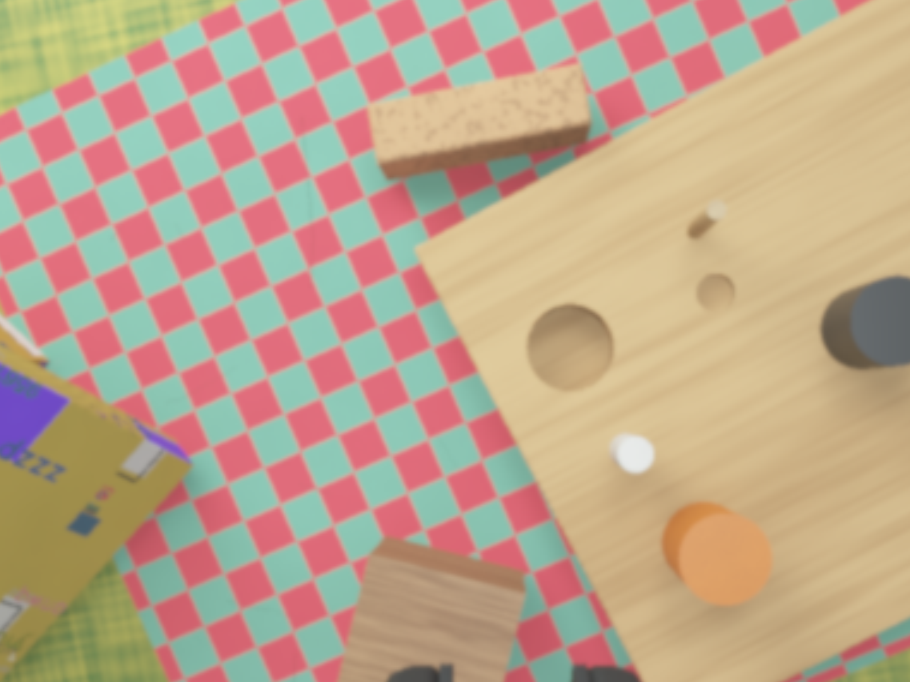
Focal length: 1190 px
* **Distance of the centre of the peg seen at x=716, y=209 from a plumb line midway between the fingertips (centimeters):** 9.6
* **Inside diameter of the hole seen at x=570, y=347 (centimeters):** 2.4
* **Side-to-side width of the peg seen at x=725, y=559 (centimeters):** 2.3
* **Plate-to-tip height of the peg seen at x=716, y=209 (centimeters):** 3.5
